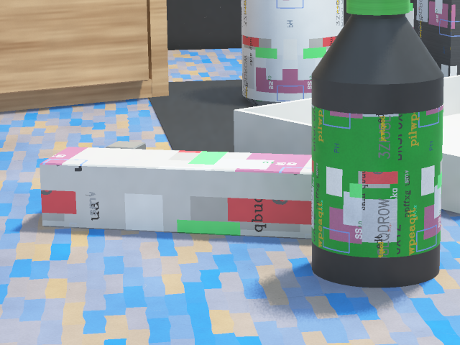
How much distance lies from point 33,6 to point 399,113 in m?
0.543

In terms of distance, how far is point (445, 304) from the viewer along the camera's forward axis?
594 millimetres

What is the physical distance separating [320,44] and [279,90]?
50 millimetres

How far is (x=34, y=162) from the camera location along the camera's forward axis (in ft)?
2.968

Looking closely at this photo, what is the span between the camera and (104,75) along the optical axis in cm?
111.6

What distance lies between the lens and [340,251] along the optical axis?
62.1 centimetres

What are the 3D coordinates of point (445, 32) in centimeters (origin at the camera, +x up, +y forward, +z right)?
(11.6, 107.8, 17.8)

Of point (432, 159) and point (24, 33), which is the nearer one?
point (432, 159)

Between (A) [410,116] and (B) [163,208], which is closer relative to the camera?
(A) [410,116]

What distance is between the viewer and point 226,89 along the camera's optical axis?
3.901ft

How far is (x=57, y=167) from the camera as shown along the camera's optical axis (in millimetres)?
726

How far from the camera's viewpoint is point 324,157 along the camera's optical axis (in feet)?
2.031

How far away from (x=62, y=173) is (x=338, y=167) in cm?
18.3

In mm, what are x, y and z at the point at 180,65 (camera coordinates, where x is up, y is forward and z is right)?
(111, 1353, -52)

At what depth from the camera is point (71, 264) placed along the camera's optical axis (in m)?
0.664

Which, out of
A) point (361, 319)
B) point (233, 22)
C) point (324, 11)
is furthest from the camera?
point (233, 22)

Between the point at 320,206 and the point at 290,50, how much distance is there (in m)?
0.459
